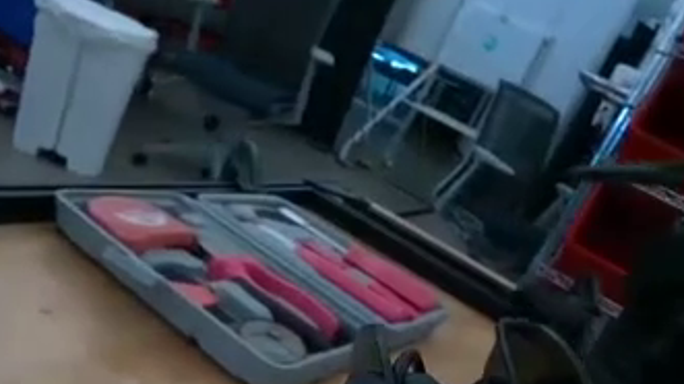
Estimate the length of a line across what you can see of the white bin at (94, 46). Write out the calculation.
Physical span ≈ 37.0 cm
Edges: (29, 64), (124, 105)
Span in pixels = √((124 − 29)² + (105 − 64)²) = 103 px
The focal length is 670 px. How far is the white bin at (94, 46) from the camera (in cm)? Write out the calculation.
Distance from the camera = focal length × physical span / span in pixels = 670 × 37.0 / 103 = 240.7 cm
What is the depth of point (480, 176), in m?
3.326
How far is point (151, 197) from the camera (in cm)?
49.1
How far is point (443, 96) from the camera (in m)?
4.447
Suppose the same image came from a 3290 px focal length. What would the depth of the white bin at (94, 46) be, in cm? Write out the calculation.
Distance from the camera = focal length × physical span / span in pixels = 3290 × 37.0 / 103 = 1181.8 cm
